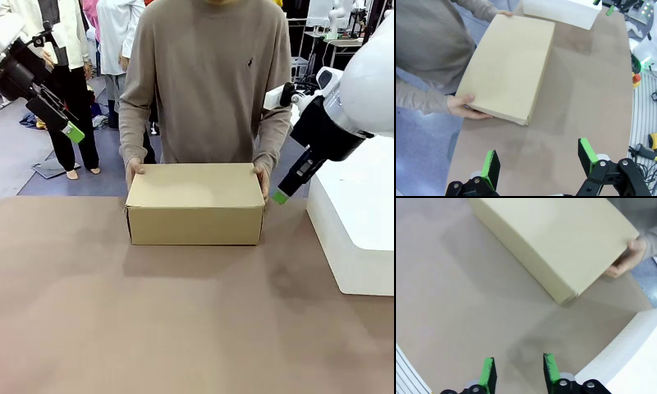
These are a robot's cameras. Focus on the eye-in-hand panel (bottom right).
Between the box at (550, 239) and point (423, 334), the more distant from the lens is point (423, 334).
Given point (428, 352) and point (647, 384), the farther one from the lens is point (428, 352).
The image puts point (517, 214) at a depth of 290 millimetres.
